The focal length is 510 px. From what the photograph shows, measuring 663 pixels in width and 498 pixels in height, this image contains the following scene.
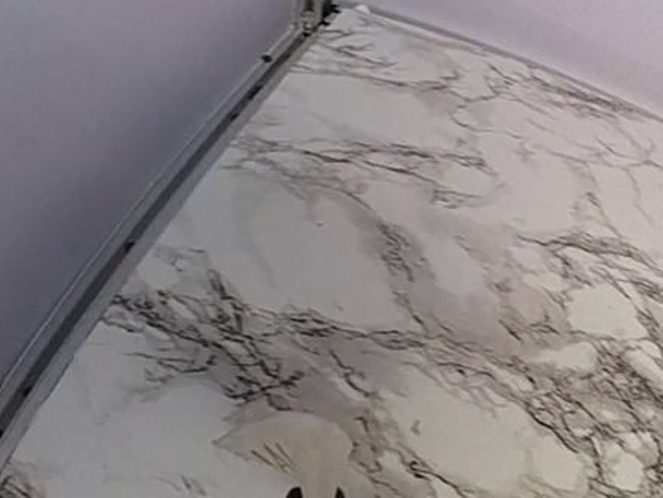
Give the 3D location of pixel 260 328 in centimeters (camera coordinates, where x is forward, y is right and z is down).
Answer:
(25.7, -3.6, 4.1)

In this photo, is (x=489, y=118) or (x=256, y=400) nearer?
(x=256, y=400)

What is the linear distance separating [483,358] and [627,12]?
356 mm

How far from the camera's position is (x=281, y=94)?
36.7 centimetres

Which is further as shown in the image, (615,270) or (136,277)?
(615,270)

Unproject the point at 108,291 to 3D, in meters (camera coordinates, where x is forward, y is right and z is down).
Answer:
(0.262, -0.123, 0.024)

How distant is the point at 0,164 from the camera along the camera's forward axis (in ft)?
0.702

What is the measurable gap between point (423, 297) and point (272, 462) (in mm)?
120

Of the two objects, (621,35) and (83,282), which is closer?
(83,282)

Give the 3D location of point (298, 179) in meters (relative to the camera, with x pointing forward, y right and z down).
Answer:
(0.317, -0.021, -0.044)

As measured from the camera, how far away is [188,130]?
1.246 feet

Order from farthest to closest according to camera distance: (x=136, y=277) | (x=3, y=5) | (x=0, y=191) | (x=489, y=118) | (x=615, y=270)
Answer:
(x=489, y=118), (x=615, y=270), (x=136, y=277), (x=0, y=191), (x=3, y=5)

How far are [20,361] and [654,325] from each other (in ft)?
1.308

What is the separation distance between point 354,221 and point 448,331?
0.284ft

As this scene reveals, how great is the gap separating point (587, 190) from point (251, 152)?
0.241m

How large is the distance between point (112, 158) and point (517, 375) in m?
0.276

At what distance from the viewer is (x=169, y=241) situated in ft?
0.924

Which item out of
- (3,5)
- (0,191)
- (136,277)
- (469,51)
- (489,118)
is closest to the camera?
(3,5)

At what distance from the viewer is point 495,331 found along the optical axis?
0.266 metres

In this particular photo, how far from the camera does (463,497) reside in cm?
21.4

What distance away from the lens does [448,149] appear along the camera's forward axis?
346mm

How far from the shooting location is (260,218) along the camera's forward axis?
0.298 m

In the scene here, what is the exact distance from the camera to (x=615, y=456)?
22.7 cm
